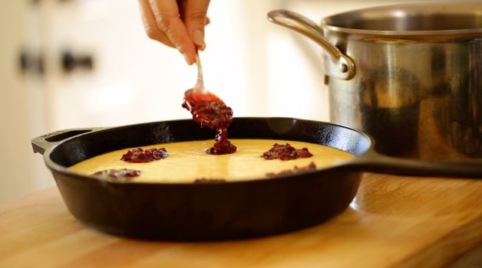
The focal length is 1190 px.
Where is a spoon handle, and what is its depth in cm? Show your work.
Pixel: (199, 75)
Edges: (196, 50), (200, 90)
Size in pixels = √((200 − 196)² + (90 − 50)²) = 40 px
Actual size ≈ 3.6 cm
Depth = focal length × actual size ÷ size in pixels = 1190 × 3.6 ÷ 40 = 107.1 cm
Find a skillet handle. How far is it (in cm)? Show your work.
Pixel: (57, 138)
Edges: (31, 146), (102, 128)
Size in pixels = √((102 − 31)² + (146 − 128)²) = 73 px
Actual size ≈ 6.0 cm
Depth = focal length × actual size ÷ size in pixels = 1190 × 6.0 ÷ 73 = 97.8 cm
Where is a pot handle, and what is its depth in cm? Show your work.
Pixel: (316, 35)
Edges: (279, 9), (353, 75)
Size in pixels = √((353 − 279)² + (75 − 9)²) = 99 px
Actual size ≈ 8.6 cm
Depth = focal length × actual size ÷ size in pixels = 1190 × 8.6 ÷ 99 = 103.4 cm
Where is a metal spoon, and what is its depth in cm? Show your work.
Pixel: (199, 90)
Edges: (196, 51), (199, 102)
Size in pixels = √((199 − 196)² + (102 − 51)²) = 51 px
Actual size ≈ 4.5 cm
Depth = focal length × actual size ÷ size in pixels = 1190 × 4.5 ÷ 51 = 105.0 cm
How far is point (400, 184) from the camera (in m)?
0.985
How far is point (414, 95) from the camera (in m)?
1.006
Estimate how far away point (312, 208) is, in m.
0.866
